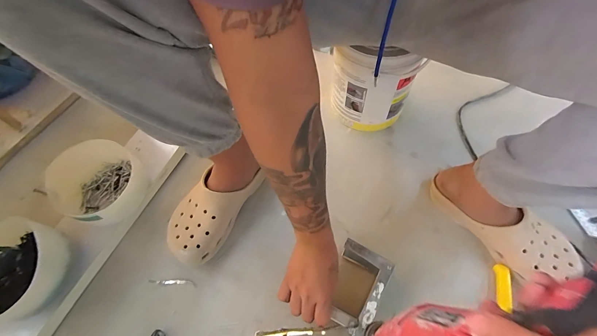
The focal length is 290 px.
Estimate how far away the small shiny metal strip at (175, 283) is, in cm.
51.2
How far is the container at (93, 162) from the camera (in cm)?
56.0
